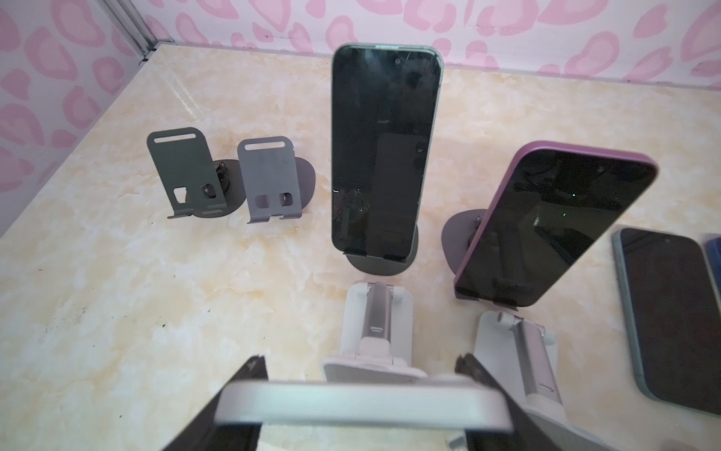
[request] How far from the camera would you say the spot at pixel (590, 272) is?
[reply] Depth: 253 mm.
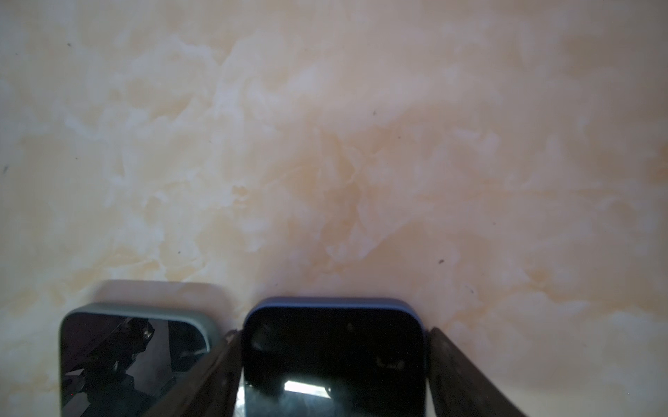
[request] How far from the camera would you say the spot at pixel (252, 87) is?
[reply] Depth: 102 mm.
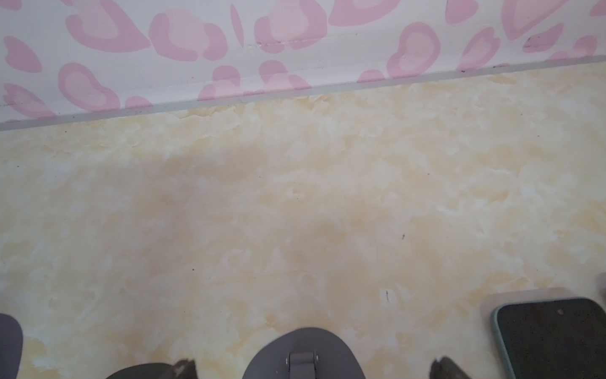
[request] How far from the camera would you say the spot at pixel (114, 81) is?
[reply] Depth: 341 mm.
